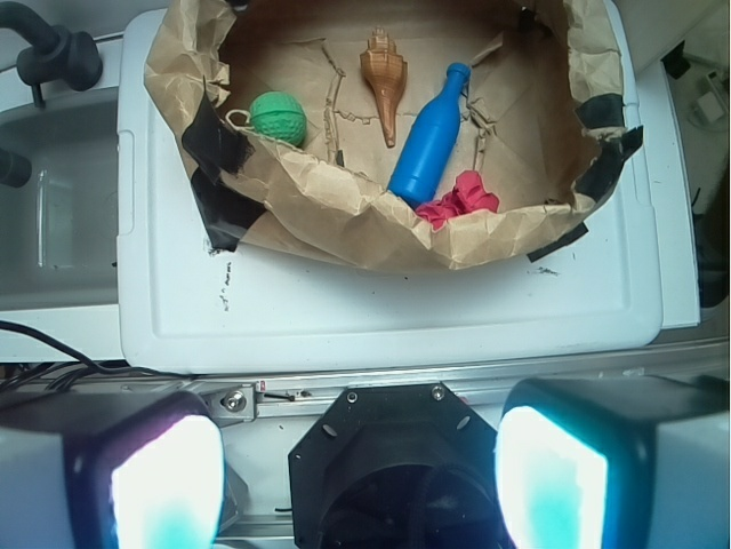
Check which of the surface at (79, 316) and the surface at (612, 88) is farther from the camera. the surface at (79, 316)
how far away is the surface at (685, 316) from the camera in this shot about 26.2 cm
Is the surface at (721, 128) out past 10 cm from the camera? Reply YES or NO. YES
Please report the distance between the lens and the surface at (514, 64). about 27.3 cm
